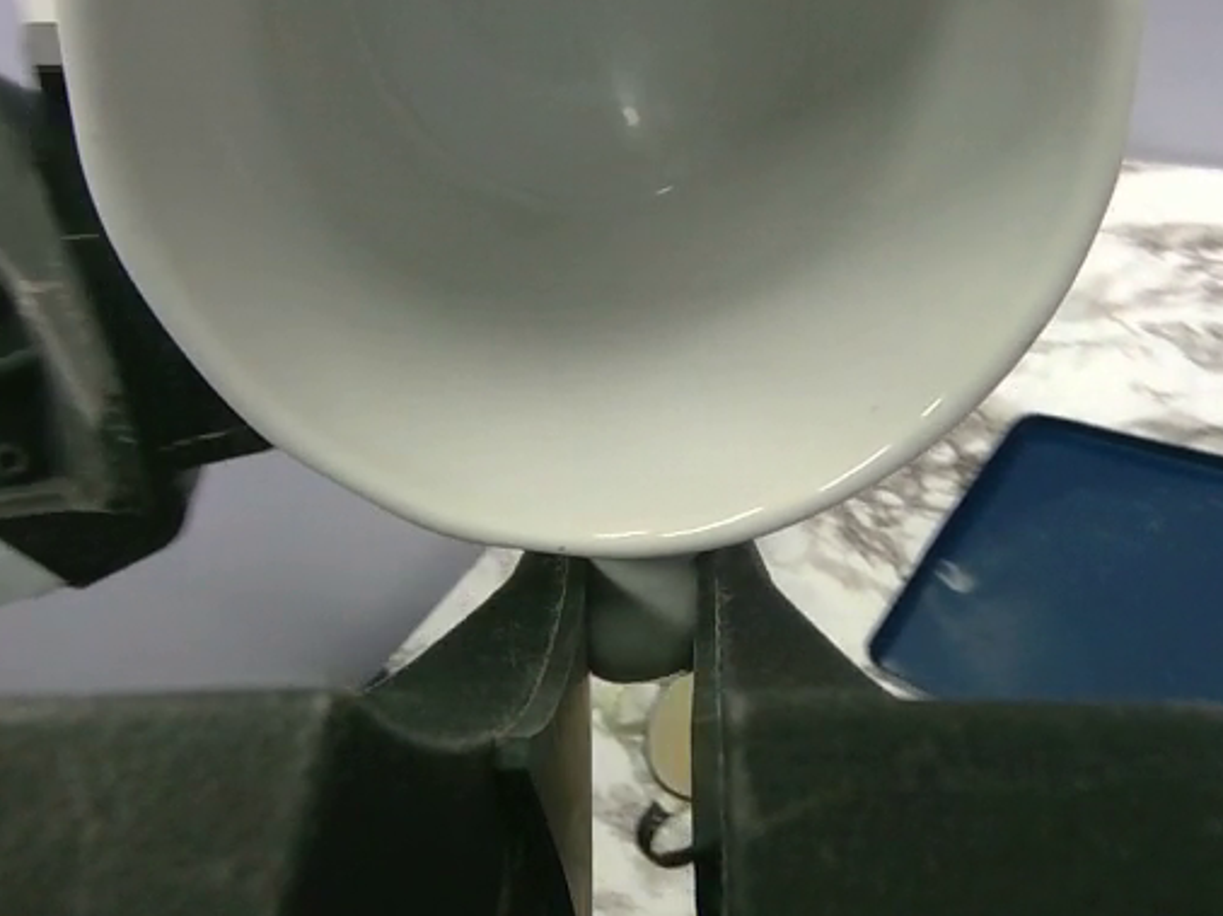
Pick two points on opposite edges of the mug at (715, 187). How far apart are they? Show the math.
Real size ≈ 10.5 cm
Endpoints: (90, 187), (1110, 187)
Apparent size = 1110 − 90 = 1020 px
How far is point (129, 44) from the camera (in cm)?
9.3
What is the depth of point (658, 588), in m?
0.106
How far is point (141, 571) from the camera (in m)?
0.710
